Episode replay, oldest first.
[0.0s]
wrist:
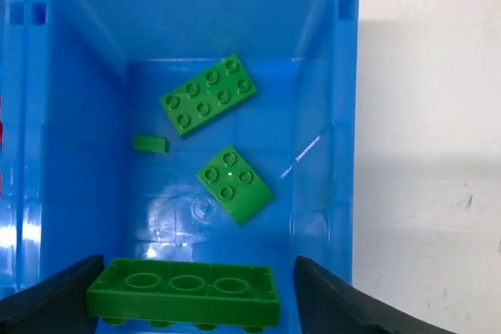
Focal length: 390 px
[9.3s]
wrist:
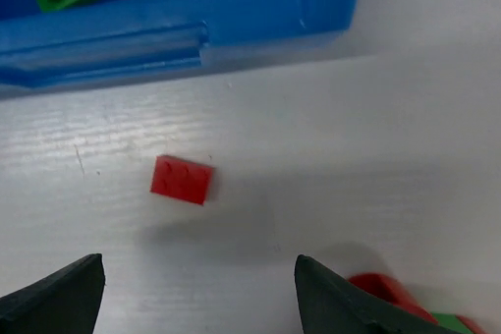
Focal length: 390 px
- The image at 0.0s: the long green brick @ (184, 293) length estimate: 2.4 in
